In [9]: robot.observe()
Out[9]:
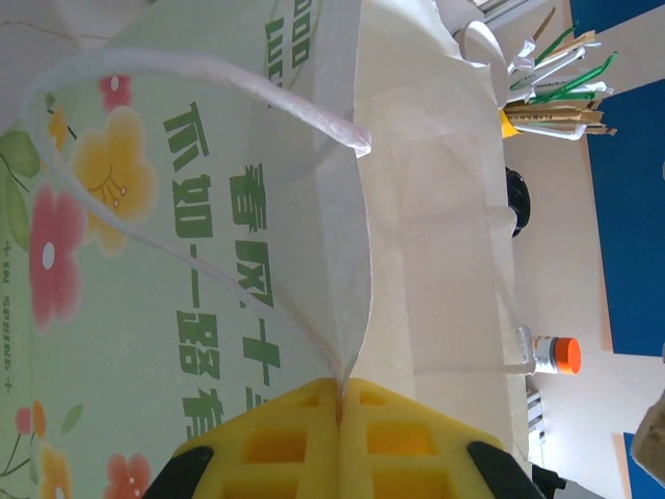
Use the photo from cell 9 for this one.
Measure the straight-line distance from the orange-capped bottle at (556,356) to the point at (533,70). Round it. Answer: roughly 0.39 m
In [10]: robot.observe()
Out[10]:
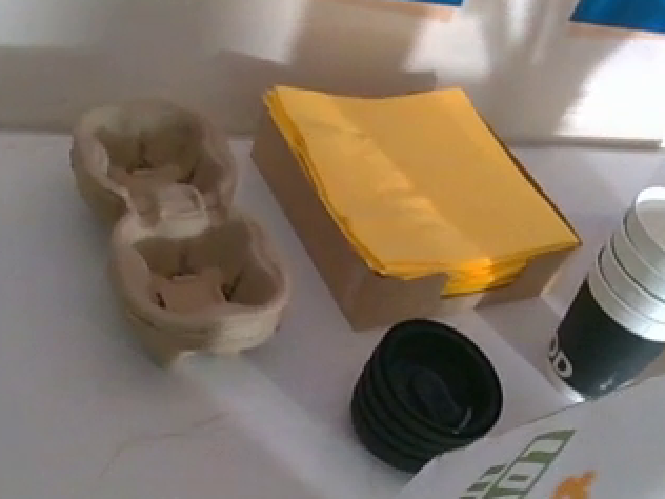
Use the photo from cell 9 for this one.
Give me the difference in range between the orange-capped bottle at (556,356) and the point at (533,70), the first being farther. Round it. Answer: roughly 0.09 m
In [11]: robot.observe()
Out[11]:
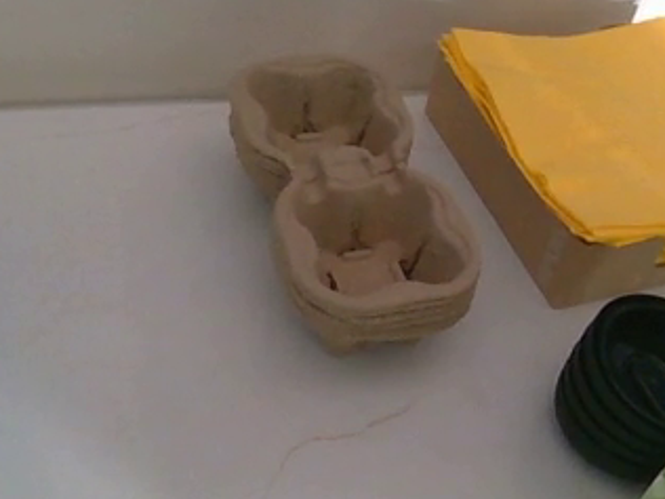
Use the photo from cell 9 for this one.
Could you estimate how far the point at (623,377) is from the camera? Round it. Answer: roughly 0.65 m
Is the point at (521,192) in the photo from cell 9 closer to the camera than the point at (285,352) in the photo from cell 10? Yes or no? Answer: yes
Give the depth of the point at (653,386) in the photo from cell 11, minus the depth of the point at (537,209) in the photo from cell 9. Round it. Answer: -0.32 m
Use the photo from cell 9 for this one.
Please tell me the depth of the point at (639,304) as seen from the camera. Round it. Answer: roughly 0.63 m
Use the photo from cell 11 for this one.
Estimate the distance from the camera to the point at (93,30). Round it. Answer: roughly 0.60 m
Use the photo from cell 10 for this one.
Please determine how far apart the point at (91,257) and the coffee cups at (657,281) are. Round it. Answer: roughly 0.39 m
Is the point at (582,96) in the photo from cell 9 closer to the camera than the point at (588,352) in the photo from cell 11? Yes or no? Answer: no
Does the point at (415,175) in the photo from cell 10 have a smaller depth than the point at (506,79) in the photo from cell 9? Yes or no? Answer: no
